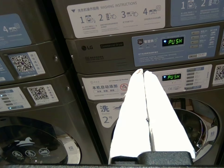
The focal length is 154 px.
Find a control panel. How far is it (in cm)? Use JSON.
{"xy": [176, 44], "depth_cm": 49.9}
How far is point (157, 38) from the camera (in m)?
0.49
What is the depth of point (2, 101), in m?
0.62
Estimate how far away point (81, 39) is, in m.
0.49
